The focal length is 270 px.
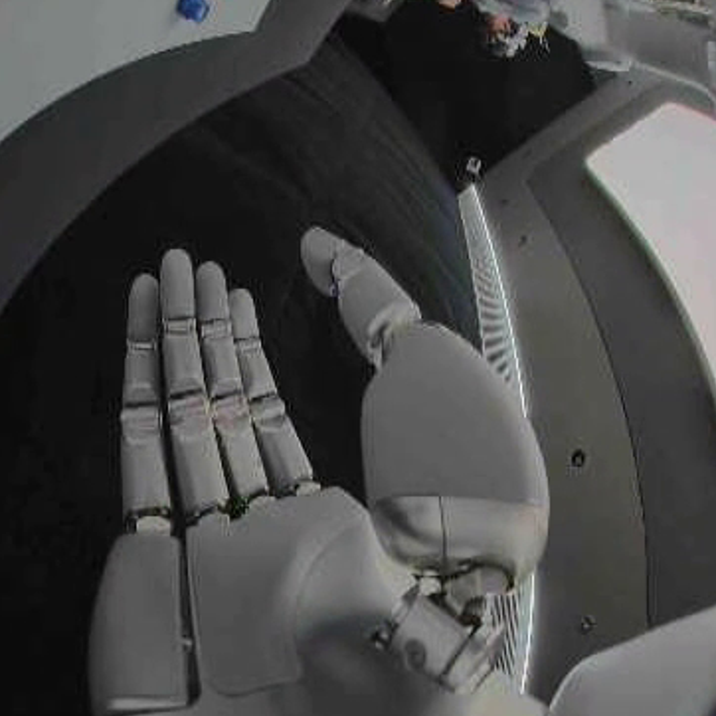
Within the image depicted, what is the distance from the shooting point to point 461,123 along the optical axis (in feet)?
7.430

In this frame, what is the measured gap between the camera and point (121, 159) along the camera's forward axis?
17.6cm

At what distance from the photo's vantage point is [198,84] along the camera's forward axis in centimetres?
22.0

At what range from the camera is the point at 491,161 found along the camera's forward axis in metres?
2.523

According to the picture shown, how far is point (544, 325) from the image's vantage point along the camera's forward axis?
175.0cm

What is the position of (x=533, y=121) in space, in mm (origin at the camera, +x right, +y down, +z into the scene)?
(1860, -1848, 2009)

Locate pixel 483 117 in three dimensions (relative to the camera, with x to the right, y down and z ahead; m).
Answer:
(1.349, -1.900, 2.152)

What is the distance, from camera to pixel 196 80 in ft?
0.691

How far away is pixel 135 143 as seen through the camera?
18.3 centimetres

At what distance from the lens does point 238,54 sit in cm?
24.9

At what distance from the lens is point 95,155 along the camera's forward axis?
13.3cm

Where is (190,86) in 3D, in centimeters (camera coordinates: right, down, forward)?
(-18.9, -25.9, 20.8)
